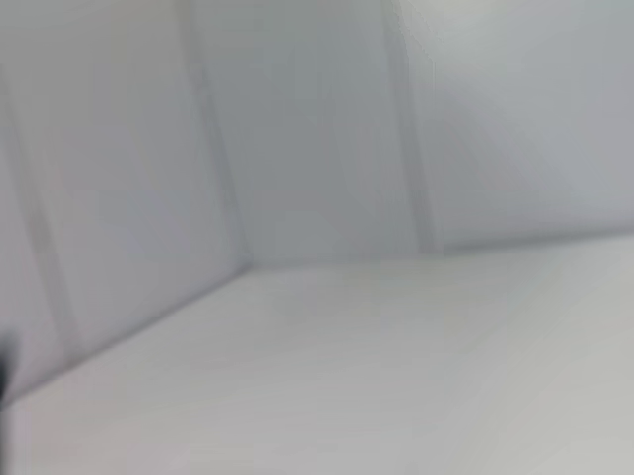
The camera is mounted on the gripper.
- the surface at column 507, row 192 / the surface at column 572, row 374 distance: 38.0 cm
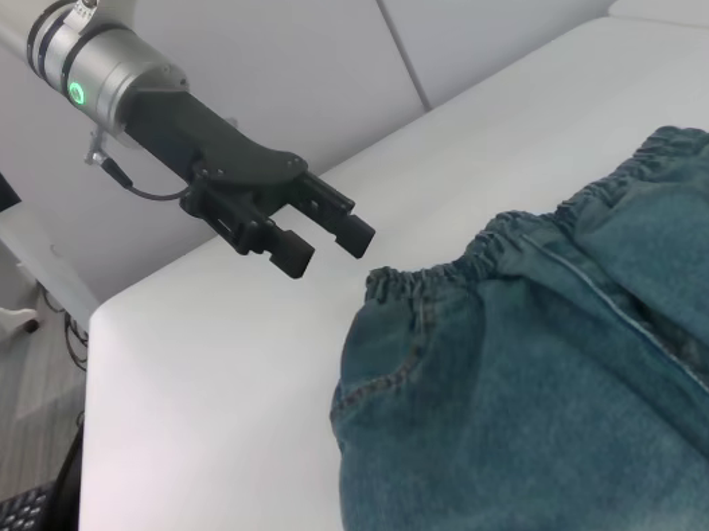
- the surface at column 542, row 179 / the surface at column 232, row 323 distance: 26.0 cm
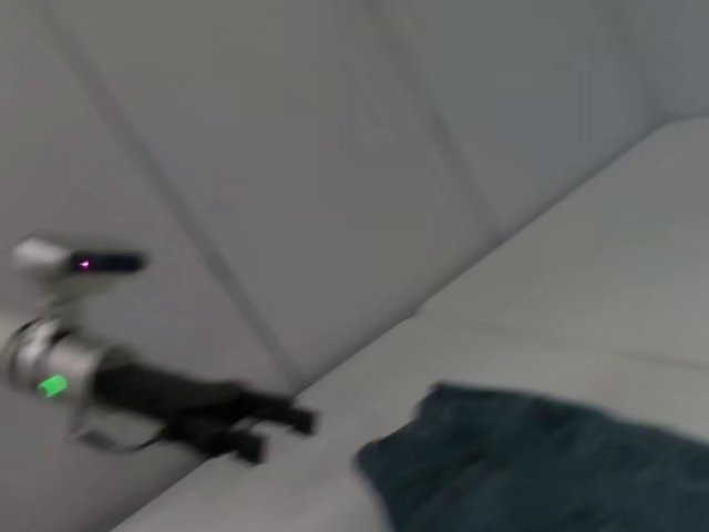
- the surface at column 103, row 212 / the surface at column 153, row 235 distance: 6.1 cm
